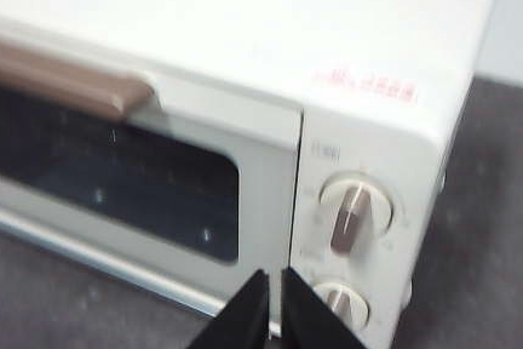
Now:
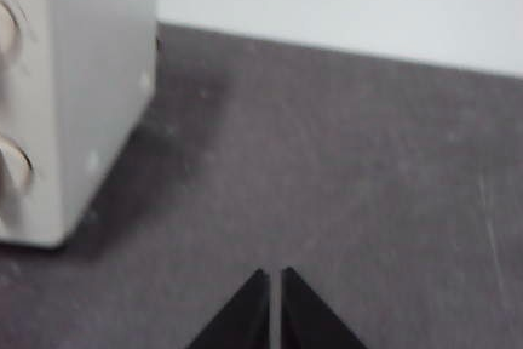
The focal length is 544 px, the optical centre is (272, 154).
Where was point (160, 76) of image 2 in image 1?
hidden
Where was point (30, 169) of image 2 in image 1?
[369, 315]
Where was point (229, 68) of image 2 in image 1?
[506, 136]
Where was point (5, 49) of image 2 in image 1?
[379, 229]
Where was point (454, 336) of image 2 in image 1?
out of view
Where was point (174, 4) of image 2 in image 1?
hidden
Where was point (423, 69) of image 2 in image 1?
out of view
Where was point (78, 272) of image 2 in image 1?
out of view
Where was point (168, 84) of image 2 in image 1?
hidden
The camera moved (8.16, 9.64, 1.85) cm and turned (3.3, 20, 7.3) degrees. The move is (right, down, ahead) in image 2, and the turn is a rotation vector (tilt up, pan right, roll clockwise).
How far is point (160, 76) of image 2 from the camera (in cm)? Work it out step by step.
In image 1: hidden, so can't triangulate
Depth by eye ≈ 57.1 cm
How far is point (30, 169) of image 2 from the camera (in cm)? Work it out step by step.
In image 1: (369, 315)
Lens distortion: small
Without the rotation = (369, 315) rotated by (-3.3, -20, -7.3) degrees = (200, 347)
Shift in y = 347 - 169 = 178 px
Pixels from centre = 347 - 154 = 193 px
Depth = (focal length · move down - pixels from centre · move ahead) / shift = (544 · 9.64 - 193 · 1.85) / 178 = (5244.16 - 357.05) / 178 = 4887.11 / 178 = 27.5 cm
